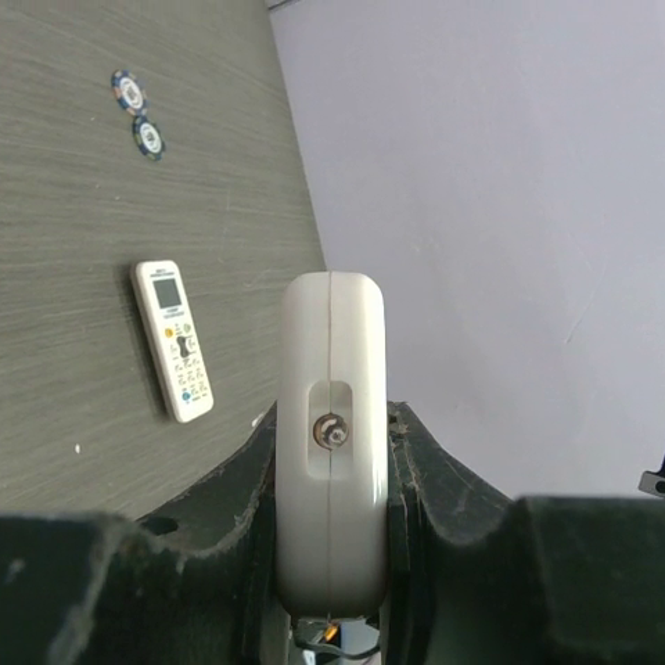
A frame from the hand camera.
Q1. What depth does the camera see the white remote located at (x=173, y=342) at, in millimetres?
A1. 480 millimetres from the camera.

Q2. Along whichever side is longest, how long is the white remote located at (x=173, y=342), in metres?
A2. Best guess, 0.129 metres.

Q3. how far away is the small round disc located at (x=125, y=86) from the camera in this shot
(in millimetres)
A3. 522 millimetres from the camera.

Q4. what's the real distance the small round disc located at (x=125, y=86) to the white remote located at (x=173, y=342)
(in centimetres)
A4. Roughly 23.5 centimetres.

